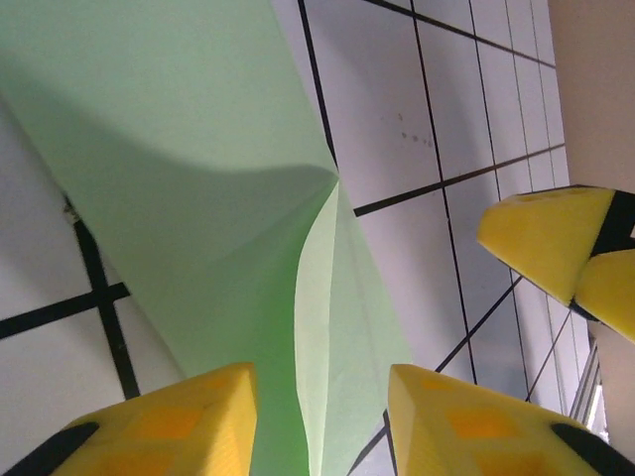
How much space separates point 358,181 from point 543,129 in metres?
0.366

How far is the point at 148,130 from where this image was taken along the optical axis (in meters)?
0.108

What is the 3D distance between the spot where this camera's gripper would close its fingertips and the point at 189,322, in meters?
0.044

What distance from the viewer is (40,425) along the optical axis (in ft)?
0.282

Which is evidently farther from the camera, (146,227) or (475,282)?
(475,282)

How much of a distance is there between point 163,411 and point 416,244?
16.5 centimetres

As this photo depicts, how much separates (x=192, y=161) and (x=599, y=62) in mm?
608

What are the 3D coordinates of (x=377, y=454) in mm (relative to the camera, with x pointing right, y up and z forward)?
(28, -97, 175)

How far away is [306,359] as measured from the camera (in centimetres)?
14.6

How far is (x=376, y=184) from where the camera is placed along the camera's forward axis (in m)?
0.187

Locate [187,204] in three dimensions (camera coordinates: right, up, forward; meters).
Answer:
(-0.038, 0.010, 0.115)

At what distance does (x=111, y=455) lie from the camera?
58 millimetres

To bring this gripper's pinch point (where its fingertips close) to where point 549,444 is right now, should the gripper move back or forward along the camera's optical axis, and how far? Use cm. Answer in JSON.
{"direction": "back", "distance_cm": 3.5}

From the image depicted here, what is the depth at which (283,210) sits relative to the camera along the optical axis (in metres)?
0.142

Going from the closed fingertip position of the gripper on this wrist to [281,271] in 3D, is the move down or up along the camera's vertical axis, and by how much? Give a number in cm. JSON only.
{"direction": "up", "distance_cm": 2.3}

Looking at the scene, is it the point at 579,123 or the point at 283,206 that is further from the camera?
the point at 579,123

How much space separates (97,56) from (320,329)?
11.4cm

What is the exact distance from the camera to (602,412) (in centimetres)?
60.1

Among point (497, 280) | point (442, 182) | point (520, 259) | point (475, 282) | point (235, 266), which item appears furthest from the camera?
point (497, 280)

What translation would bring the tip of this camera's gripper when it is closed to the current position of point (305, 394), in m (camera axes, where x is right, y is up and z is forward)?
(-0.005, -0.023, 0.051)

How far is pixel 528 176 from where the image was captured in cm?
38.3

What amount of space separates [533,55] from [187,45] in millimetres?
438

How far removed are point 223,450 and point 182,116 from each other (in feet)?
0.297

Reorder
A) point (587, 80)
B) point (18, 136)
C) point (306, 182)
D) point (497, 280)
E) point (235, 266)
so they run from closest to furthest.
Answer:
point (18, 136) → point (235, 266) → point (306, 182) → point (497, 280) → point (587, 80)

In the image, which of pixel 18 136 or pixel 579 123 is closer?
pixel 18 136

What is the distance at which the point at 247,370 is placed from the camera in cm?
8.6

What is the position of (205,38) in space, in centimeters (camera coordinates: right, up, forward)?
(-3.5, 6.4, 12.3)
